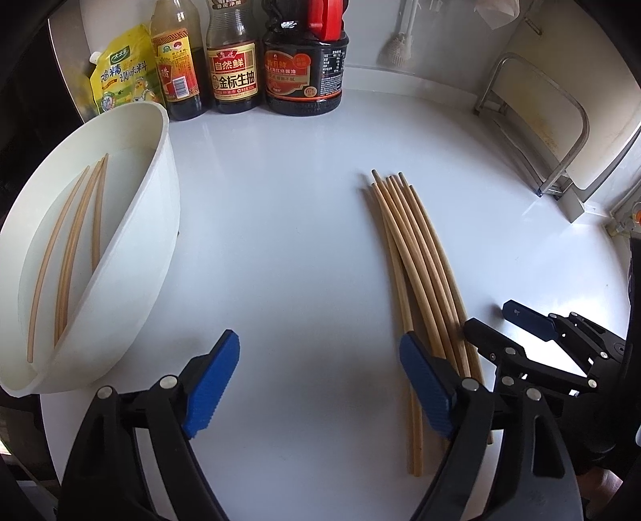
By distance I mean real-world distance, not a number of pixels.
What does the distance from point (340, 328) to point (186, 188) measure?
0.188m

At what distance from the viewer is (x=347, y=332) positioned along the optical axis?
0.156m

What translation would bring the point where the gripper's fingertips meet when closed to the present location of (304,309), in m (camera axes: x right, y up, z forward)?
(-0.010, 0.007, 0.030)

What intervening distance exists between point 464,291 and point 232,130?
29.4 cm

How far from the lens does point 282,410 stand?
0.132 m

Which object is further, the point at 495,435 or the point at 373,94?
the point at 373,94

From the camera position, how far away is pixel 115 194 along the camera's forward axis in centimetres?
16.7

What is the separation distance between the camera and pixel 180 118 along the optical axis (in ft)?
0.825

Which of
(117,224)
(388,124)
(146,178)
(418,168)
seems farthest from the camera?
(388,124)

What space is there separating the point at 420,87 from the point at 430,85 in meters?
0.021

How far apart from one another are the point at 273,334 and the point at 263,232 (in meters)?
0.079

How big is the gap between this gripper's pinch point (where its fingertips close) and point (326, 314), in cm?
3.1

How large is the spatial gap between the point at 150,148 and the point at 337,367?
0.273 metres

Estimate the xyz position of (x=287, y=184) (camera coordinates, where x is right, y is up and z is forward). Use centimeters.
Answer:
(-2.9, 7.4, 20.8)

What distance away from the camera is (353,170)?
0.727ft

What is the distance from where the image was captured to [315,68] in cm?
20.0

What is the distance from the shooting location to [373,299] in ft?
0.550

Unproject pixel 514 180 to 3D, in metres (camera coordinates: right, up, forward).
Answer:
(0.281, 0.127, 0.255)

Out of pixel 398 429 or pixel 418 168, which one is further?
pixel 418 168

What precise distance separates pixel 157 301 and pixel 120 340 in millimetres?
48

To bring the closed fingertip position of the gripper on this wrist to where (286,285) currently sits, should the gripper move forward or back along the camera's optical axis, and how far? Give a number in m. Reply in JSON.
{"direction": "forward", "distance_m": 0.037}

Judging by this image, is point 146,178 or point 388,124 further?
point 388,124

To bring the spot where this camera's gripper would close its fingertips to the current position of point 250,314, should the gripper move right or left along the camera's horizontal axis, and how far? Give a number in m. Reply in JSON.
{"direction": "left", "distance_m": 0.046}

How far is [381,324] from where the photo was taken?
16.0cm

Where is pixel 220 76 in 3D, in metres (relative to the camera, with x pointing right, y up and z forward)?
(-0.118, 0.228, 0.207)

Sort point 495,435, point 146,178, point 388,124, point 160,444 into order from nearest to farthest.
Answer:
point 160,444 < point 146,178 < point 495,435 < point 388,124

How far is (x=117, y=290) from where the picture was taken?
0.093 m
